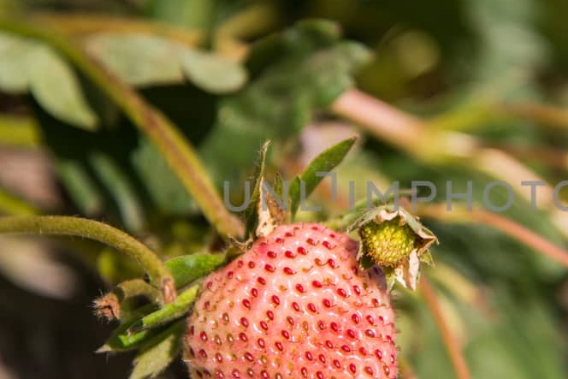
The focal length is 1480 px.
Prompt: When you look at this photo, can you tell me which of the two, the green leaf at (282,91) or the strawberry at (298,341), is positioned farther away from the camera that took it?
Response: the green leaf

